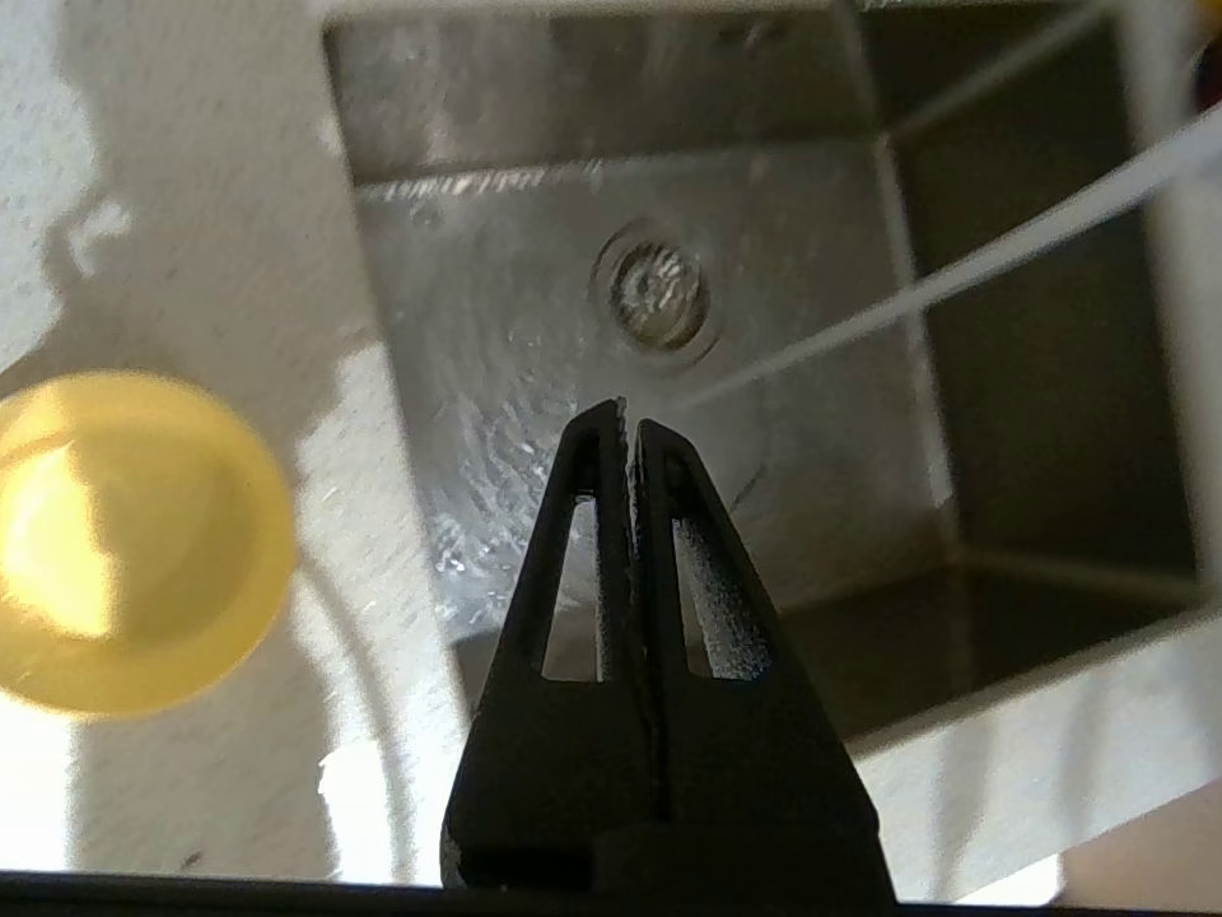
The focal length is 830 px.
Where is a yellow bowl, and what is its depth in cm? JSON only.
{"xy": [106, 533], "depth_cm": 32.7}
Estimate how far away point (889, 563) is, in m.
0.715
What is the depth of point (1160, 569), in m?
0.567
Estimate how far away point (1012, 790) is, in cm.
46.8
